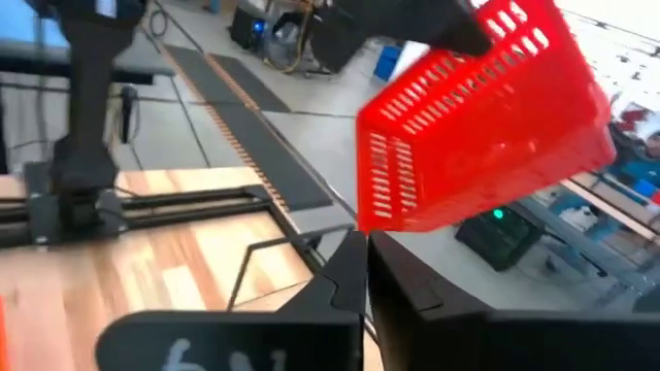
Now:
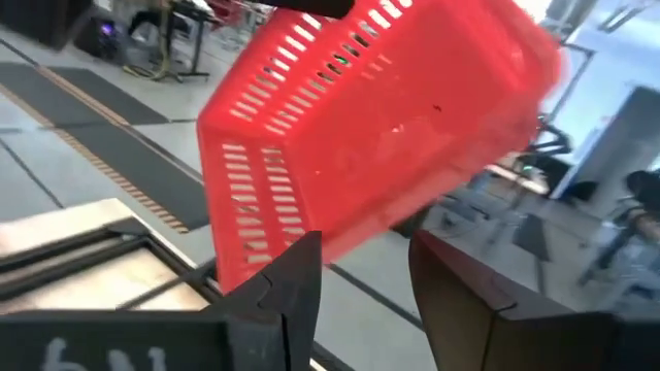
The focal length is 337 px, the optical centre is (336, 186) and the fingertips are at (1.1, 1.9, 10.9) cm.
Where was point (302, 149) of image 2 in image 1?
[427, 147]
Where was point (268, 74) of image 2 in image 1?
[416, 88]
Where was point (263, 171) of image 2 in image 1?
[395, 158]
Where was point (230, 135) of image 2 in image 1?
[378, 128]
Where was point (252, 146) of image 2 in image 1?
[390, 139]
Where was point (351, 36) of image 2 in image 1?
[483, 69]
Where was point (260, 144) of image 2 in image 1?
[396, 139]
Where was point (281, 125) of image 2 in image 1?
[415, 126]
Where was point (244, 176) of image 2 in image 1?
[382, 159]
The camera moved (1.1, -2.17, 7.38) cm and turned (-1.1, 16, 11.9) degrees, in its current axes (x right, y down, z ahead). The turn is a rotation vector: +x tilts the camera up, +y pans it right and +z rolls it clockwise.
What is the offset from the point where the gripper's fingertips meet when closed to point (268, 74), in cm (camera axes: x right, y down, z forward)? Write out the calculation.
Same point in image 1: (416, 88)
Lens distortion: small
With the camera's turn undone = (416, 88) rotated by (1.1, -16, -11.9) degrees = (299, 78)
Shift in x = 299 - 268 = 31 px
Pixels from centre = 299 - 336 = -37 px
Depth = (focal length * move right - pixels from centre * move ahead) / shift = (337 * 1.1 - (-37) * 7.38) / 31 = (370.7 - (-273.06)) / 31 = 643.76 / 31 = 20.8 cm
Right of the camera = (x - centre x) * depth / focal length = (268 - 336) * 20.8 / 337 = -4.2 cm
Down from the camera = (y - centre y) * depth / focal length = (74 - 186) * 20.8 / 337 = -6.9 cm
From the fingertips = (right, down, depth) - fingertips = (-4.2, -6.9, 20.8) - (1.1, 1.9, 10.9) = (-5.3, -8.8, 9.9) cm
If I closed now, would that point be between the fingertips? no
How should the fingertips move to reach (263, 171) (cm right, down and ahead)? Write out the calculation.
Same point in image 1: (395, 158)
Lens distortion: small
With the camera's turn undone = (395, 158) rotated by (1.1, -16, -11.9) degrees = (293, 150)
Shift in x = 293 - 263 = 30 px
Pixels from centre = 293 - 336 = -43 px
Depth = (focal length * move right - pixels from centre * move ahead) / shift = (337 * 1.1 - (-43) * 7.38) / 30 = (370.7 - (-317.34)) / 30 = 688.04 / 30 = 22.9 cm
Right of the camera = (x - centre x) * depth / focal length = (263 - 336) * 22.9 / 337 = -5.0 cm
Down from the camera = (y - centre y) * depth / focal length = (171 - 186) * 22.9 / 337 = -1.0 cm
From the fingertips = (right, down, depth) - fingertips = (-5.0, -1.0, 22.9) - (1.1, 1.9, 10.9) = (-6.1, -2.9, 12.0) cm
If I closed now, would that point be between the fingertips? no
